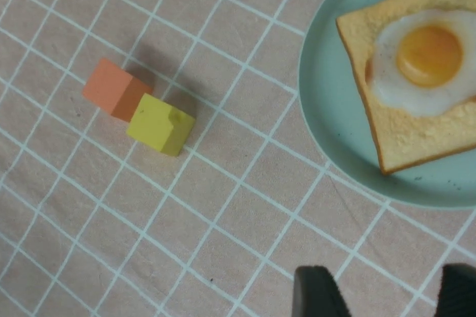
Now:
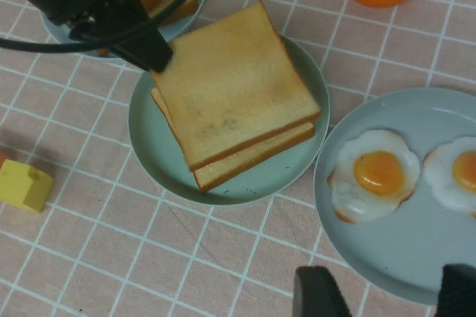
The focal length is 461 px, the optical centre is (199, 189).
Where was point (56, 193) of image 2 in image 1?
[196, 136]
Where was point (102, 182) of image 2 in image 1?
[251, 133]
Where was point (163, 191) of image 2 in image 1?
[328, 161]
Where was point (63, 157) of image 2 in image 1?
[209, 93]
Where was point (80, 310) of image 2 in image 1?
[211, 280]
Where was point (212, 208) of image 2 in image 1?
[391, 196]
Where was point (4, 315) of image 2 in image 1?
[131, 262]
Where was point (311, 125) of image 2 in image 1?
out of view
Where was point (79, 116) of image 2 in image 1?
[234, 38]
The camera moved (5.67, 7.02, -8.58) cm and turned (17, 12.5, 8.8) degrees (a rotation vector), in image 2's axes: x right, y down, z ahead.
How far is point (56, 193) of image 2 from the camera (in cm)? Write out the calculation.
Match in image 1: (196, 136)
Lens distortion: small
With the camera's turn undone = (196, 136) rotated by (-17, -12.5, -8.8) degrees = (95, 284)
Shift in y = 284 - 193 = 91 px
Pixels from centre = 284 - 189 = 95 px
Depth = (focal length × move down - pixels from centre × move ahead) / shift = (461 × 7.02 - 95 × (-8.58)) / 91 = (3236.22 - (-815.1)) / 91 = 4051.32 / 91 = 44.5 cm
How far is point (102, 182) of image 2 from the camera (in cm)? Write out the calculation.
Match in image 1: (251, 133)
Lens distortion: small
With the camera's turn undone = (251, 133) rotated by (-17, -12.5, -8.8) degrees = (151, 271)
Shift in y = 271 - 182 = 89 px
Pixels from centre = 271 - 189 = 82 px
Depth = (focal length × move down - pixels from centre × move ahead) / shift = (461 × 7.02 - 82 × (-8.58)) / 89 = (3236.22 - (-703.56)) / 89 = 3939.78 / 89 = 44.3 cm
